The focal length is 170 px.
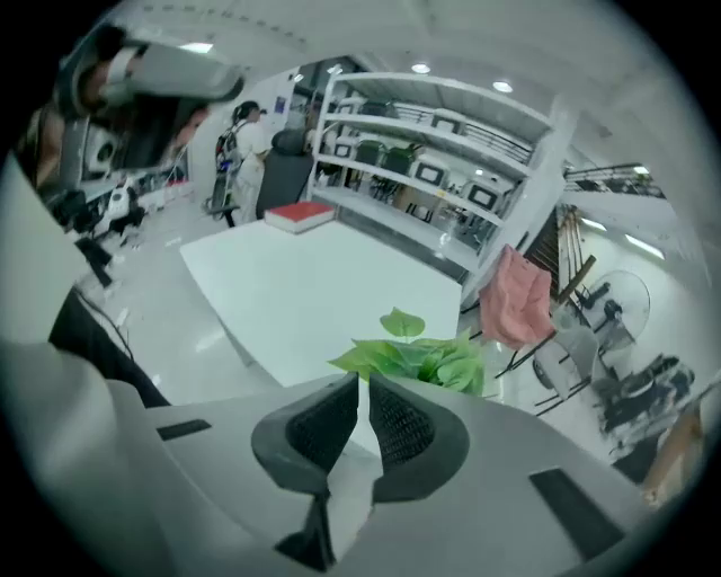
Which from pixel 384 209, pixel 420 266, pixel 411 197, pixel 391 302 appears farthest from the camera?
pixel 411 197

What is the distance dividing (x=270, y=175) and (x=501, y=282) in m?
1.956

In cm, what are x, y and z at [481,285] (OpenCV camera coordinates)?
(126.1, -4.0, 159.1)

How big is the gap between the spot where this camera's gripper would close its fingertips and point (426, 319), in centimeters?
36.1

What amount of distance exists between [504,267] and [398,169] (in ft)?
4.422

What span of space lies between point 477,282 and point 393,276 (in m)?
1.151

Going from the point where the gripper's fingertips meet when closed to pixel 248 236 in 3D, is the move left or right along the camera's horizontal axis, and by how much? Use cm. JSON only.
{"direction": "left", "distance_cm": 39.1}

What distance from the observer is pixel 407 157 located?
1301 millimetres

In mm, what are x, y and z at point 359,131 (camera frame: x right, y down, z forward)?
(-32, -1865, 1577)

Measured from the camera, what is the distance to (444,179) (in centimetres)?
119.1

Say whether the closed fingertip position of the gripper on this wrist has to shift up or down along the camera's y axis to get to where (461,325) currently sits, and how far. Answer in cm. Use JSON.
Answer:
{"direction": "down", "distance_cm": 33.1}

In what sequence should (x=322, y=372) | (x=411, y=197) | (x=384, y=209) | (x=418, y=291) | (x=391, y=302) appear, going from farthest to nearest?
1. (x=411, y=197)
2. (x=384, y=209)
3. (x=418, y=291)
4. (x=391, y=302)
5. (x=322, y=372)

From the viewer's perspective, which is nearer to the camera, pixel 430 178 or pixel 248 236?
pixel 248 236

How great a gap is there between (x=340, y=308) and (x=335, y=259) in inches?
7.91

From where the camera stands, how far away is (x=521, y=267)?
1311 millimetres

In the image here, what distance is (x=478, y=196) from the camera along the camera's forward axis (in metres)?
1.146

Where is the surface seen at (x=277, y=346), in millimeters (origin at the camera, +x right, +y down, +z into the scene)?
(-151, 101, 275)

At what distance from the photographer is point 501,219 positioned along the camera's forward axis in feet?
4.412

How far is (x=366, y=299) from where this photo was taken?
0.427 m

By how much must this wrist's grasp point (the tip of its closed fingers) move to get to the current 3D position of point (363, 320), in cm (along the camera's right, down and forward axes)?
(0.8, 1.6, 26.5)

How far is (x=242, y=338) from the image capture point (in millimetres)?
264

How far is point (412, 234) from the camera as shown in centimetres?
145.3

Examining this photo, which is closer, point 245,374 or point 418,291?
point 418,291

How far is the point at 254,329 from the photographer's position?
0.285 meters

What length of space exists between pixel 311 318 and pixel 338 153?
6.443 feet

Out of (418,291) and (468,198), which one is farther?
(468,198)

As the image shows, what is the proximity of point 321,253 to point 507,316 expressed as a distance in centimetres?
149.5
